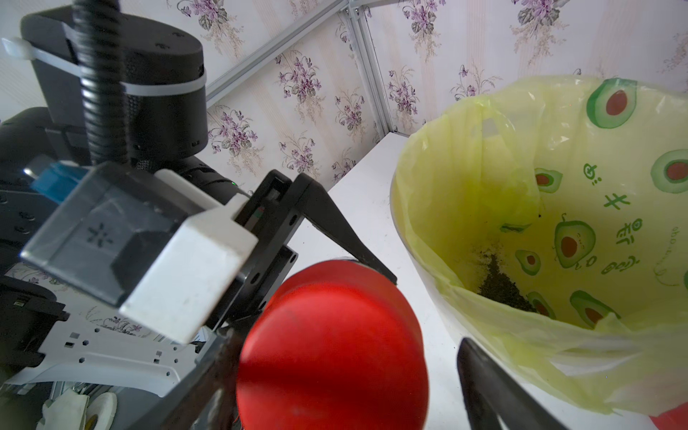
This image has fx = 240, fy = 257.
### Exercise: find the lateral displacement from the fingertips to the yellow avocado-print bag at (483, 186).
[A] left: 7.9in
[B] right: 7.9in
[B] right: 7.9in

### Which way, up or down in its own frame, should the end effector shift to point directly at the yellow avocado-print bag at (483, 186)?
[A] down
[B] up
[A] down

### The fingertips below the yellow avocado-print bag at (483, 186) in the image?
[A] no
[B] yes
[B] yes

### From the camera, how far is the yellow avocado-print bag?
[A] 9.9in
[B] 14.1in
[B] 14.1in

